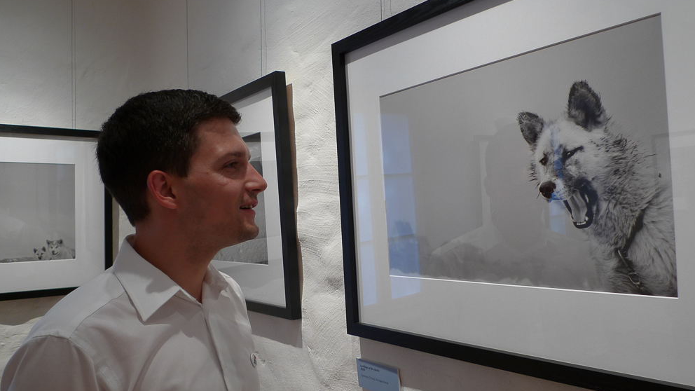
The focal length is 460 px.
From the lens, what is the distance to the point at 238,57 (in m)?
1.59

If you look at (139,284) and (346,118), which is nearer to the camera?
(139,284)

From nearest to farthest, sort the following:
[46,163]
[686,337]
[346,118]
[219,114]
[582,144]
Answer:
1. [686,337]
2. [582,144]
3. [219,114]
4. [346,118]
5. [46,163]

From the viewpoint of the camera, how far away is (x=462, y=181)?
0.87 meters

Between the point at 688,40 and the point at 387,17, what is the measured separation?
628 mm

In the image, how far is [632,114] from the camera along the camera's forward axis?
0.66 meters

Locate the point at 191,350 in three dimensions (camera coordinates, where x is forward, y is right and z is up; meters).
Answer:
(0.83, -0.28, -0.28)

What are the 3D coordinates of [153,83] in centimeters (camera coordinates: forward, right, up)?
(211, -87, 50)

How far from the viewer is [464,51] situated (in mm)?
872

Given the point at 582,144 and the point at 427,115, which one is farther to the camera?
the point at 427,115

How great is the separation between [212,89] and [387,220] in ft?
3.35

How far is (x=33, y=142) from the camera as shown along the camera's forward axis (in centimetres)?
187

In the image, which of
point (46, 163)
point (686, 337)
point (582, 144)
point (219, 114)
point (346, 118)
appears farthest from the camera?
point (46, 163)

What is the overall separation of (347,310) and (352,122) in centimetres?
46

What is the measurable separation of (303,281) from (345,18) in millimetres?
724

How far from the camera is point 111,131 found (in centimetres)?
91

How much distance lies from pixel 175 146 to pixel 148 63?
4.96ft

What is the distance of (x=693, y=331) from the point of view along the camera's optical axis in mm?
598

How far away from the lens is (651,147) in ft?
2.10

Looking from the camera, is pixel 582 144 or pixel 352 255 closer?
pixel 582 144

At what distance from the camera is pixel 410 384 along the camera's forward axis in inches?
40.1

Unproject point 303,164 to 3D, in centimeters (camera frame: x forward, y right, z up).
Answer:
(131, -12, 9)

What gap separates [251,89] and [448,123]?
2.49 ft
